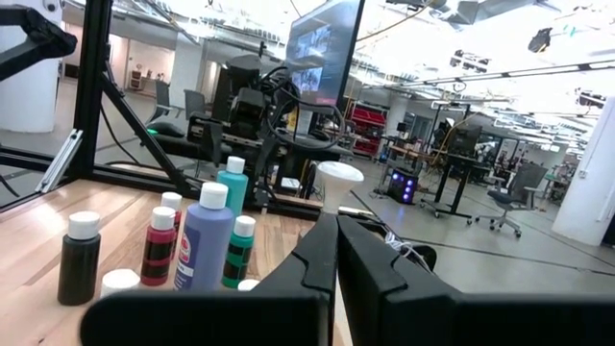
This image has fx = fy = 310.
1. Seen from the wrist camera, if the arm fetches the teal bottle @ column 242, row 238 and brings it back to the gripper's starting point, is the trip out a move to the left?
yes
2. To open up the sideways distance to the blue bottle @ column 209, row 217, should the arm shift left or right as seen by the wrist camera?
right
